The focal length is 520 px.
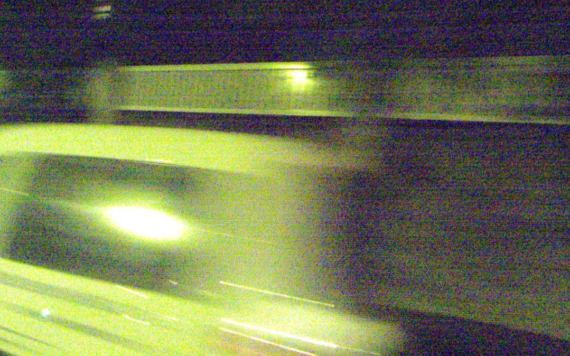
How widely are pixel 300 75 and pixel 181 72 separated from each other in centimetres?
251

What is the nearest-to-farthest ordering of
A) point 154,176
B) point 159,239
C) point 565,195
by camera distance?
1. point 159,239
2. point 154,176
3. point 565,195

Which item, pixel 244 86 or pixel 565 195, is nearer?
pixel 565 195

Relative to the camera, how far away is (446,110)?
228 inches

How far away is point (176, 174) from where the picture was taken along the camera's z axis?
85.6 inches

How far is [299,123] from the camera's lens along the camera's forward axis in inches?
289

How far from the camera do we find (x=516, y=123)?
5.51 meters

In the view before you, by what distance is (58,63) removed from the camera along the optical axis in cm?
760

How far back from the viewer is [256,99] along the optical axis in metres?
6.68

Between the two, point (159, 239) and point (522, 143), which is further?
point (522, 143)

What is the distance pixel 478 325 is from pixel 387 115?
2245 mm

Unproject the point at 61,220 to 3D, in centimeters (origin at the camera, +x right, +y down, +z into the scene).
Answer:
(-103, 19, 229)

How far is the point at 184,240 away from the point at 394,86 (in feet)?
14.4

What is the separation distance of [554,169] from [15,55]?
24.6 ft

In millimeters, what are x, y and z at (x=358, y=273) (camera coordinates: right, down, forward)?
(321, 415, 2399)

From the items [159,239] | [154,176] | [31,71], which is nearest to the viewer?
[159,239]

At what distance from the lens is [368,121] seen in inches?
211

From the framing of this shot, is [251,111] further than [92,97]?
No

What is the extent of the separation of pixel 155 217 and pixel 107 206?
0.27 meters

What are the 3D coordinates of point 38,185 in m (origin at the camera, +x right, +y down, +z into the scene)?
(-1.23, 0.03, 2.46)

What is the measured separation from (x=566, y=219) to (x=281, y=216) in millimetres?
3909

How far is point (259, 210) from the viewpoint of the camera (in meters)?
2.03

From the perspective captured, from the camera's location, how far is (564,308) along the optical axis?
198 inches
